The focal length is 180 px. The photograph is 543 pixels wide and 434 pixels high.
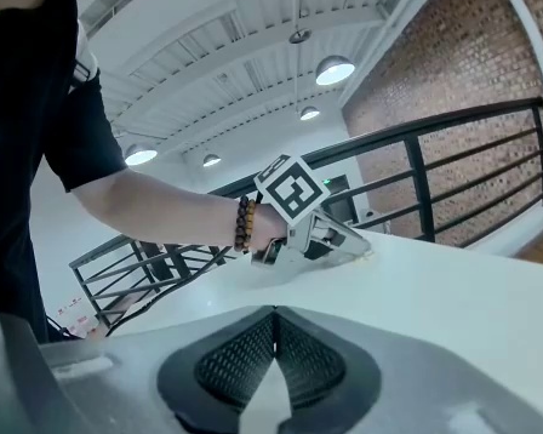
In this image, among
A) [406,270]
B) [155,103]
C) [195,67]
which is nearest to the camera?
[406,270]

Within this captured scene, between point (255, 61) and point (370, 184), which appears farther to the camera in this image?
point (255, 61)

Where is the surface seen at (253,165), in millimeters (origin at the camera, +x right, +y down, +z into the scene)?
(-550, -1602, 5563)

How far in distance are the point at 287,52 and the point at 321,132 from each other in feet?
9.968

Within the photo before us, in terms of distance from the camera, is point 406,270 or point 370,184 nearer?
point 406,270

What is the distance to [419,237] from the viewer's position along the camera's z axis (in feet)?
2.595

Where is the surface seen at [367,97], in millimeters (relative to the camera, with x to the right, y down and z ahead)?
(2304, -2877, 3622)

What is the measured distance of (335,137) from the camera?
539.1 cm

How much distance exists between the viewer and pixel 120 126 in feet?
8.656

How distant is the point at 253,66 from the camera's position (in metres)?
2.750

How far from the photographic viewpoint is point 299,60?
9.640ft

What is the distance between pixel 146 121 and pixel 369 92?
16.244 feet

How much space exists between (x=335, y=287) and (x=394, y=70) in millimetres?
3979

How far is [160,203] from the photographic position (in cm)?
22.2

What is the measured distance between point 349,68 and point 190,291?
2681 millimetres

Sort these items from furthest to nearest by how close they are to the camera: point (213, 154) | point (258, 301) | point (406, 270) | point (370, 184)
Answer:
point (213, 154) > point (370, 184) > point (258, 301) > point (406, 270)

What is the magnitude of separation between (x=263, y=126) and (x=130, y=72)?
3.958 meters

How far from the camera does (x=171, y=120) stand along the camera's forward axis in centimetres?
352.3

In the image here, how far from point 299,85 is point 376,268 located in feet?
16.768

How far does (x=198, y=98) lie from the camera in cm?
317.0

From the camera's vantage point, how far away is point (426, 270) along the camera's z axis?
186 mm

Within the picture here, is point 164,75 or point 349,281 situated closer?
point 349,281

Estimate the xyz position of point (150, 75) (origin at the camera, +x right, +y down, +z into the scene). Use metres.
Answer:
(-1.875, -2.171, 2.113)
